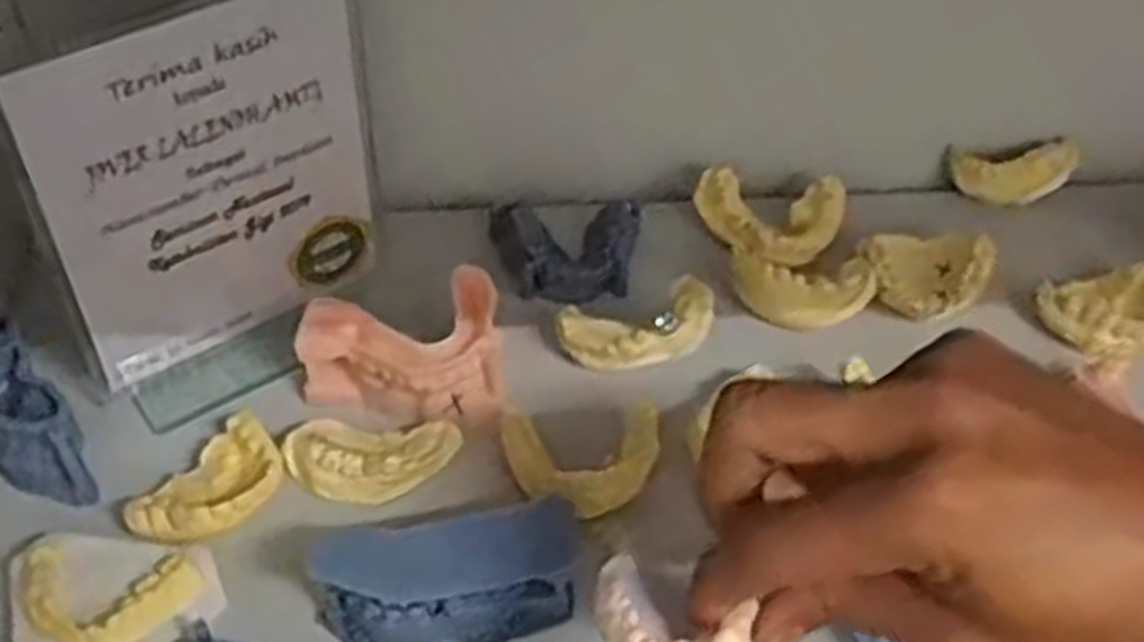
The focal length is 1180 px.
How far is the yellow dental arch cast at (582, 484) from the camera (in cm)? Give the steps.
Edges: (502, 449), (660, 449)
Real size: about 6.4 cm
Apparent size = 660 - 502 = 158 px
Distance = focal length * real size / apparent size = 1180 * 6.4 / 158 = 47.8 cm
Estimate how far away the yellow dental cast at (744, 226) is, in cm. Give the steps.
Edges: (693, 202), (843, 216)
Real size: about 7.4 cm
Apparent size = sqrt((843 - 693)^2 + (216 - 202)^2) = 151 px
Distance = focal length * real size / apparent size = 1180 * 7.4 / 151 = 57.8 cm
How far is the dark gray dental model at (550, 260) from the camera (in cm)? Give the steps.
Edges: (488, 232), (639, 232)
Real size: about 7.2 cm
Apparent size = 639 - 488 = 151 px
Distance = focal length * real size / apparent size = 1180 * 7.2 / 151 = 56.3 cm
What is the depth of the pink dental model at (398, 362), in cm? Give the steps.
Edges: (293, 344), (502, 344)
Real size: about 8.9 cm
Apparent size = 502 - 293 = 209 px
Distance = focal length * real size / apparent size = 1180 * 8.9 / 209 = 50.2 cm
